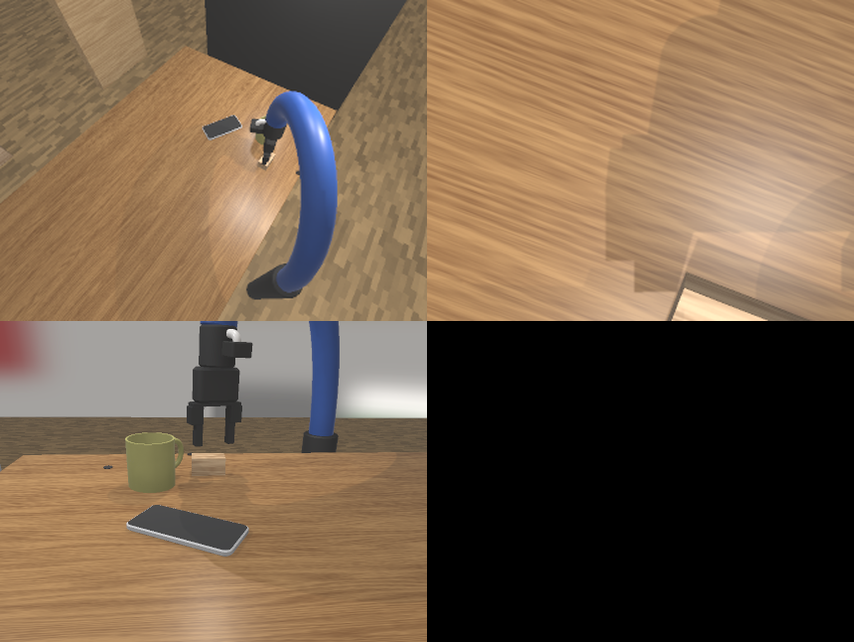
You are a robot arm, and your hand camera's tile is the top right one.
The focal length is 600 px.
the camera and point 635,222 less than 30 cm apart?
Yes.
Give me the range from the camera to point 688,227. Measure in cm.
21.1 cm.
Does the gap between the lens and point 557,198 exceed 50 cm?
No.
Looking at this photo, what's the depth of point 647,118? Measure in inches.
The depth is 8.4 in.
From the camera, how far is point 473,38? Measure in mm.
The depth is 221 mm.
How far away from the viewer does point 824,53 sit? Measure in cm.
Roughly 20.9 cm from the viewpoint.
